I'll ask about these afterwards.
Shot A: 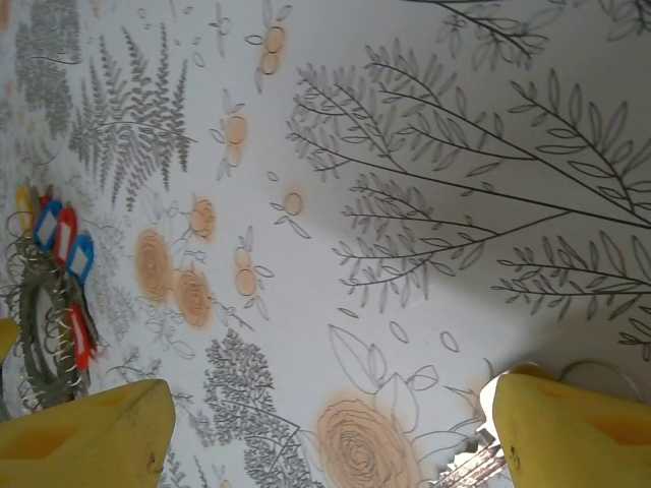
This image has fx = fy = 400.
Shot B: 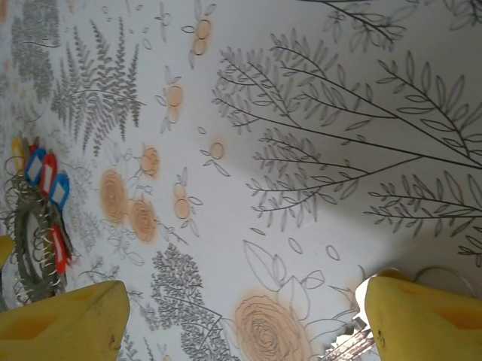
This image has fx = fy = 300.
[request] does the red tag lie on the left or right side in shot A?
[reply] left
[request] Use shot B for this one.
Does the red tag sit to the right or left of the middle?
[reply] left
